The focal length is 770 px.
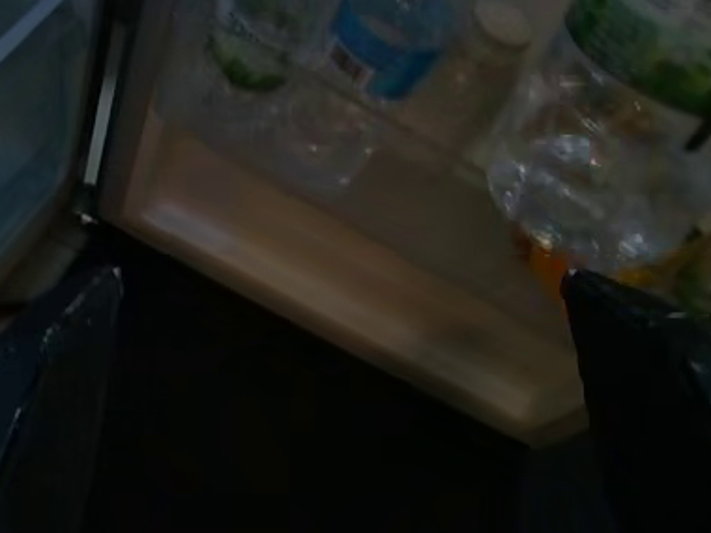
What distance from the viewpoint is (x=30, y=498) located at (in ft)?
0.24

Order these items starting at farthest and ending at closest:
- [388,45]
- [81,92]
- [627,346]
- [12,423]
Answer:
[81,92] → [388,45] → [627,346] → [12,423]

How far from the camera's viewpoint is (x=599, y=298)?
4.06 inches

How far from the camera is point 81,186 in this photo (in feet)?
2.25

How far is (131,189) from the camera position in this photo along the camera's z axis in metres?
0.65

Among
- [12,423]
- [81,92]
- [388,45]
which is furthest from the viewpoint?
[81,92]

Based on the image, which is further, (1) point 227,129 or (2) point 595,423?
(1) point 227,129

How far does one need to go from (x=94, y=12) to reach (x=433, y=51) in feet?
0.90

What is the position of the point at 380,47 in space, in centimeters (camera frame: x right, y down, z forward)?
(1.2, -10.9, 37.4)

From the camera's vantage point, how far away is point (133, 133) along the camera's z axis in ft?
1.96

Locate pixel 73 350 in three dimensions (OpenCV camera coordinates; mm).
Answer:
(-33, 10, 88)

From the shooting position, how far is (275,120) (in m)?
0.43

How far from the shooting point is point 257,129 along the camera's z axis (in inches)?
17.40

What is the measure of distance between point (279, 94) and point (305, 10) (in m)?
0.05

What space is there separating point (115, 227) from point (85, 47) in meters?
0.22

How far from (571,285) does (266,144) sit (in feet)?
1.17

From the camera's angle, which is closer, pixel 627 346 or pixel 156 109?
pixel 627 346

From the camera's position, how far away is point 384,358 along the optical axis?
74.5 centimetres

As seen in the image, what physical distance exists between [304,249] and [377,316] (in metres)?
0.10

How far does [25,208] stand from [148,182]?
4.23 inches

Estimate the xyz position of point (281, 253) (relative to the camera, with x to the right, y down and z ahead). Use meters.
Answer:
(-0.067, -0.013, 0.683)

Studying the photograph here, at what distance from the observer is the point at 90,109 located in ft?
1.97

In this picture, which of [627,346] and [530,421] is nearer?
[627,346]
